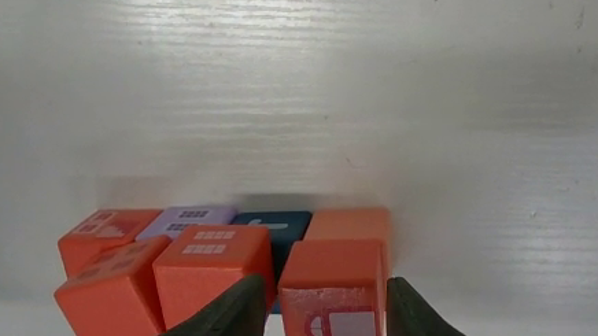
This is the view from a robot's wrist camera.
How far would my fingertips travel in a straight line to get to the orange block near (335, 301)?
0.4 in
